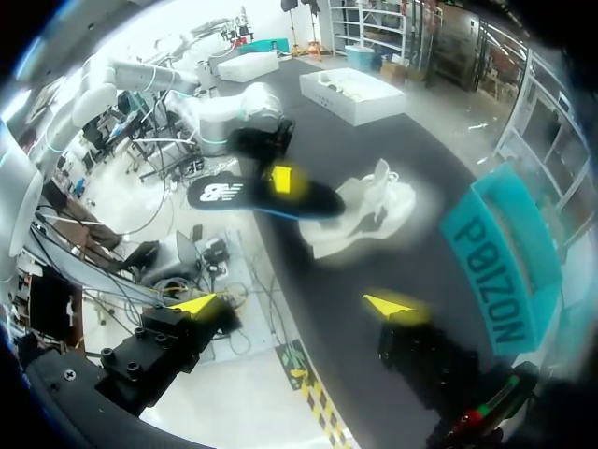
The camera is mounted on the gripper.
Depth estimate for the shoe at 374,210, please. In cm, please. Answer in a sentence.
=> The range from the camera to the shoe at 374,210 is 34.3 centimetres.
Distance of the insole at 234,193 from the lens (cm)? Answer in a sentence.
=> The camera sees the insole at 234,193 at a depth of 26.0 centimetres.
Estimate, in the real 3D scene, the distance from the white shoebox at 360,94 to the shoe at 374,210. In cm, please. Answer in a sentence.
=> From the white shoebox at 360,94 to the shoe at 374,210 it is 50.6 centimetres.
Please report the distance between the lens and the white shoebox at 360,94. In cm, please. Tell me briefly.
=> The depth of the white shoebox at 360,94 is 56.5 centimetres.
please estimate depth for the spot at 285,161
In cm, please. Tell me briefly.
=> The spot at 285,161 sits 30.8 centimetres from the camera.
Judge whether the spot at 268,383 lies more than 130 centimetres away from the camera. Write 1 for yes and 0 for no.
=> 0
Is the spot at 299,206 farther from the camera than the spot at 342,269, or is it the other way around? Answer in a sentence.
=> Of the pair the spot at 299,206 and the spot at 342,269, the one farther out is the spot at 342,269.
